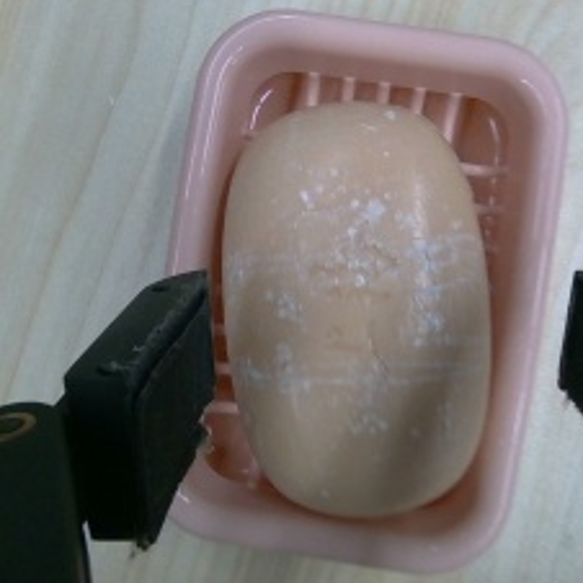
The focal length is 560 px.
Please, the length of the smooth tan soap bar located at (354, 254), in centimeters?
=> 8.8 centimeters
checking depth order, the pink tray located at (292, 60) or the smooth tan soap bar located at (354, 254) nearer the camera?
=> The smooth tan soap bar
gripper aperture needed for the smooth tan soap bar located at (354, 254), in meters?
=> 0.056 meters
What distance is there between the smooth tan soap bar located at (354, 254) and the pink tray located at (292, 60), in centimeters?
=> 5.4 centimeters
